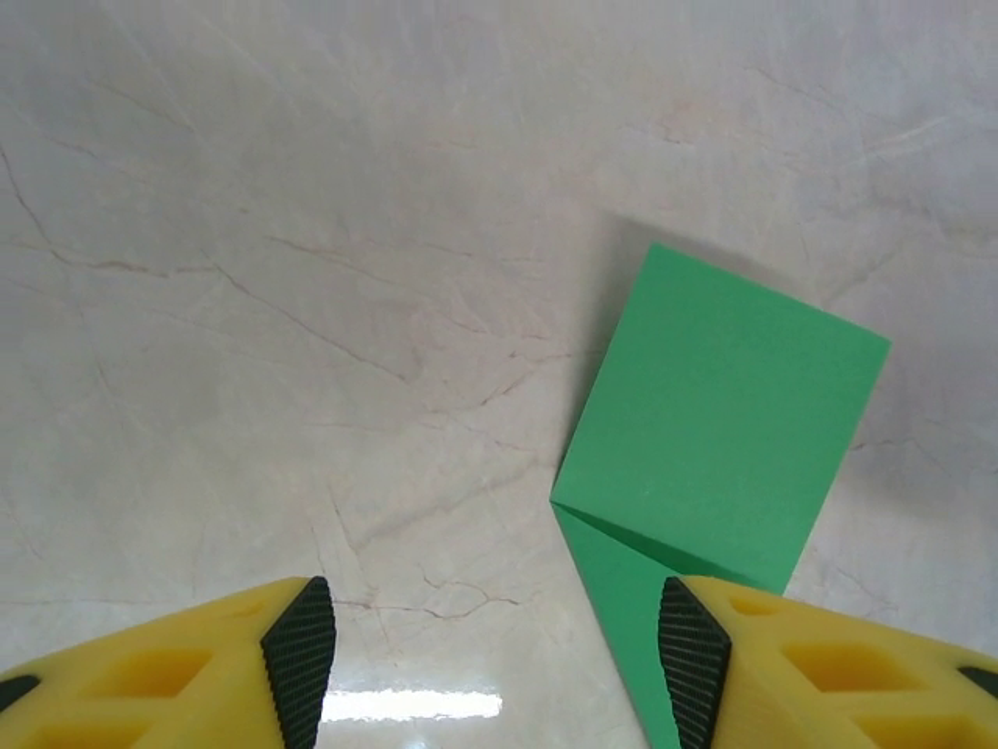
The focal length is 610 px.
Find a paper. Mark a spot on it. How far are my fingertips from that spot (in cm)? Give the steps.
Where the fingertips would meet: pixel (495, 608), depth ≈ 9.3 cm
Paper: pixel (733, 389), depth ≈ 20.8 cm
Ahead = object depth − fingertip depth = 20.8 − 9.3 = 11.5 cm
Right of the fingertips ≈ 8.2 cm
Down from the fingertips ≈ -3.1 cm
Distance = √(ahead² + right² + down²) = √(11.5² + 8.2² + (-3.1)²) = 14.5 cm
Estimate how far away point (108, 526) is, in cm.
14.9
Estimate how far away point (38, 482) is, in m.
0.142
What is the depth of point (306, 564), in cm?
17.1
